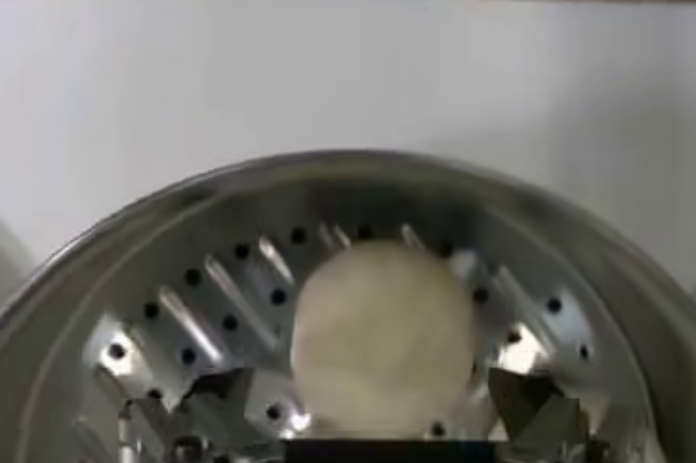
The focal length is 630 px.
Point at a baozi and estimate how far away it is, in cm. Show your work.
Position in the image: (388, 328)
Edges: (292, 339), (475, 339)
Size in pixels = 475 - 292 = 183 px
Real size ≈ 6.9 cm
Depth = focal length · real size / size in pixels = 630 · 6.9 / 183 = 23.8 cm
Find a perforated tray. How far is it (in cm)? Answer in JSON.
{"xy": [164, 328], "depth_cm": 26.1}
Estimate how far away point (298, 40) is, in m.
0.403
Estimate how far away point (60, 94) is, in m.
0.398
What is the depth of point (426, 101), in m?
0.409
